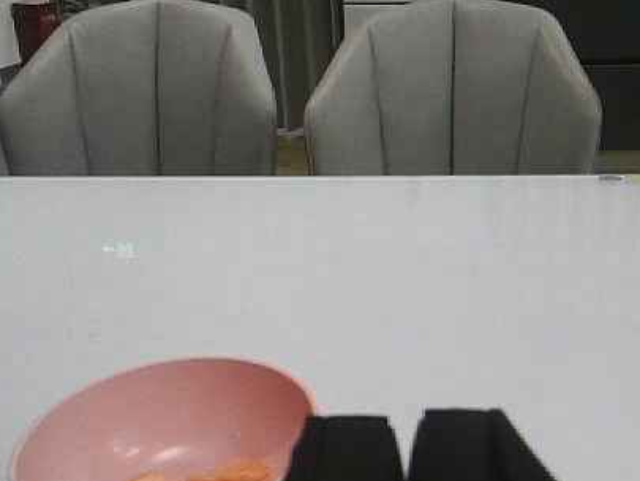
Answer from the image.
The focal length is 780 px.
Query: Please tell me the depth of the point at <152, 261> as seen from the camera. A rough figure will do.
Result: 70 centimeters.
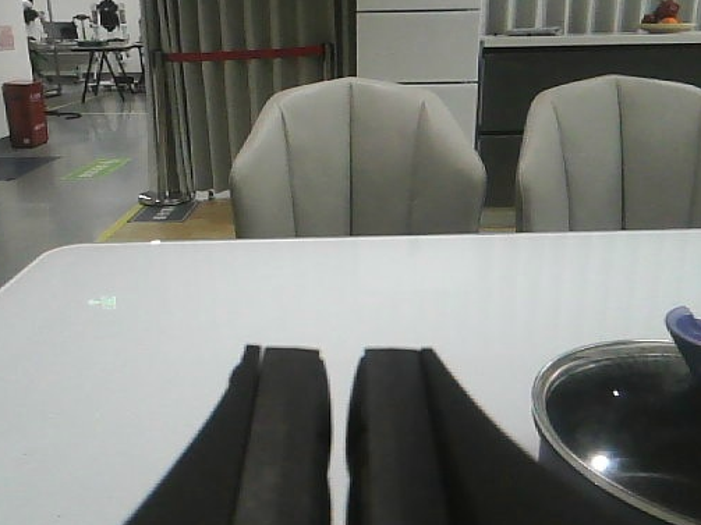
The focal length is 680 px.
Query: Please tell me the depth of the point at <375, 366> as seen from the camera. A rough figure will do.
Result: 11 centimeters.
